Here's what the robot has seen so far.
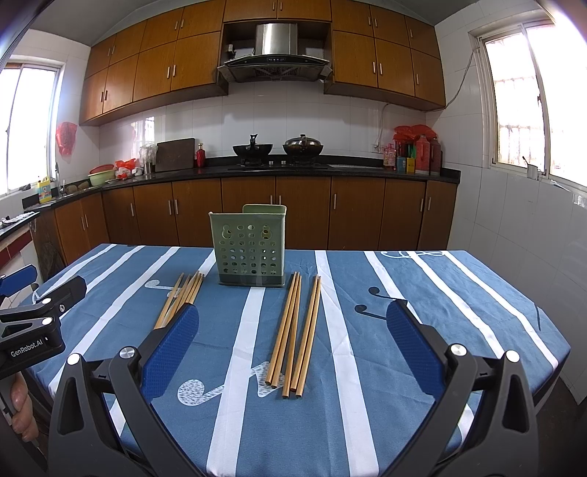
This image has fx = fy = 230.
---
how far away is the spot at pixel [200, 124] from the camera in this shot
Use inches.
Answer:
71.1
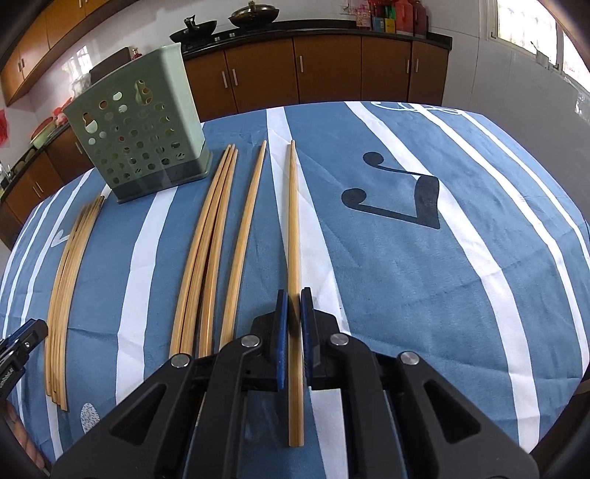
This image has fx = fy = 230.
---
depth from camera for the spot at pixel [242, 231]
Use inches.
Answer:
6.4
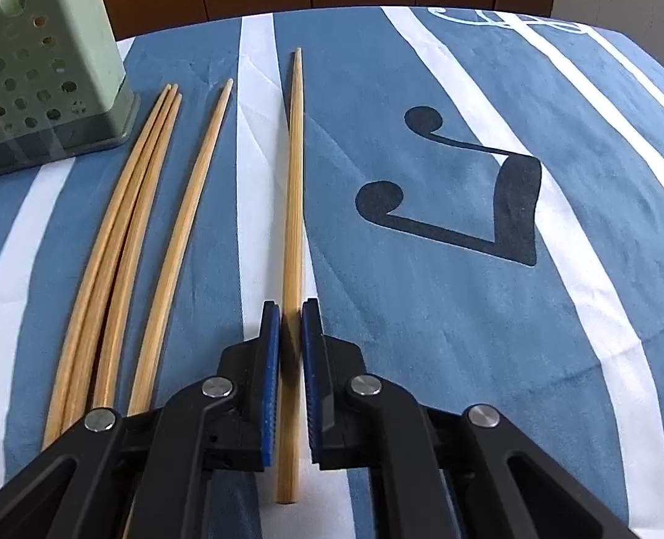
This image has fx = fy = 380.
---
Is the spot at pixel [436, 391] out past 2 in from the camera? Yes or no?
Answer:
yes
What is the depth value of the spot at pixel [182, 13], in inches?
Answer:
40.0
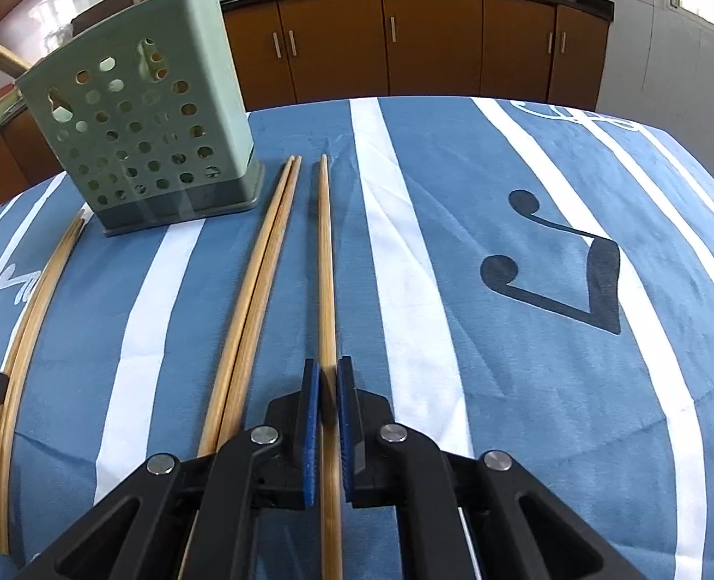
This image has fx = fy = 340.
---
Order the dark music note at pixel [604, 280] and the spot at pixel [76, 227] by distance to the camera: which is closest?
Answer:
dark music note at pixel [604, 280]
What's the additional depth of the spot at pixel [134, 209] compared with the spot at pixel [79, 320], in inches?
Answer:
1.4
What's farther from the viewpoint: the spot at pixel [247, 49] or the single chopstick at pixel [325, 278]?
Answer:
spot at pixel [247, 49]
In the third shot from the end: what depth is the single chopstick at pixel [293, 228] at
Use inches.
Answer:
6.3
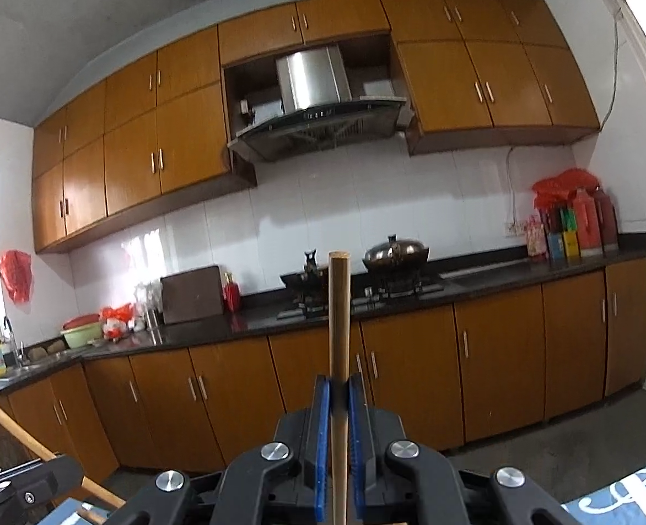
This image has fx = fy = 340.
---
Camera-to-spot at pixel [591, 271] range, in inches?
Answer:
46.4
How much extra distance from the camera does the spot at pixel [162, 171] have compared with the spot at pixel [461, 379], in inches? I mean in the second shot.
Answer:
4.6
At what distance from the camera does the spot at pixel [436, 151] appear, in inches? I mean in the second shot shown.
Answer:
8.8
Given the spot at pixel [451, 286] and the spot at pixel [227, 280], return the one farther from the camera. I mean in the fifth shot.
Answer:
spot at pixel [227, 280]
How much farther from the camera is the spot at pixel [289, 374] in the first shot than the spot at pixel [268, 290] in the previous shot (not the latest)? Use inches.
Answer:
2.9
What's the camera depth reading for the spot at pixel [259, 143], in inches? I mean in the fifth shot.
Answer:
62.3
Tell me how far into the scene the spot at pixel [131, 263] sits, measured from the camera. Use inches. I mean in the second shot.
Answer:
6.2
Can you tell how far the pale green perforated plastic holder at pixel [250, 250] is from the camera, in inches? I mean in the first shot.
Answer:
15.6
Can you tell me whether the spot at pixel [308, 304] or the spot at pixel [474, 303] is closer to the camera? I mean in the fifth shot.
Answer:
spot at pixel [474, 303]
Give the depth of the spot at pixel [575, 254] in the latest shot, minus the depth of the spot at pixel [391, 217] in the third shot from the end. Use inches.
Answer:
51.6
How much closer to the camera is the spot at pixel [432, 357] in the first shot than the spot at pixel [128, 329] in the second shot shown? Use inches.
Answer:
2.2
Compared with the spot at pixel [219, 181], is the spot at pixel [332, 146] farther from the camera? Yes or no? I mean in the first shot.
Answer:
yes
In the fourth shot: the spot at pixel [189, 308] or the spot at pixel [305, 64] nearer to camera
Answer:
spot at pixel [189, 308]
